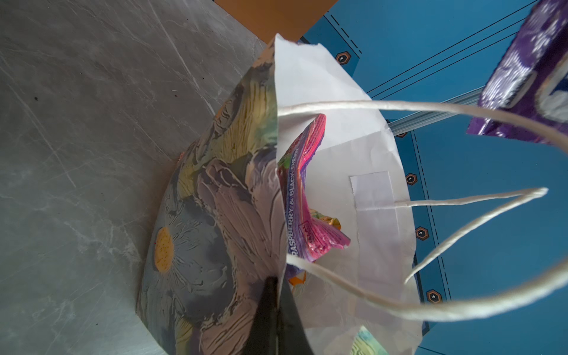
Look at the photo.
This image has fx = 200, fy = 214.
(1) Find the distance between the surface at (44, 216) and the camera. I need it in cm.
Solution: The depth is 21.0 cm.
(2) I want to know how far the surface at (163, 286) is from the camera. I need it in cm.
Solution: 17.0 cm or so.
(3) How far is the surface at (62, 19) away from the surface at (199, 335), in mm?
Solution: 384 mm or so.
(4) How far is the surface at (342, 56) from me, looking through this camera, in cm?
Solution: Looks like 56.3 cm.
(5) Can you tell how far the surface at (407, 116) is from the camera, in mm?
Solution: Depth: 792 mm.
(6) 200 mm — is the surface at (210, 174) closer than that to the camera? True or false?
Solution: True.
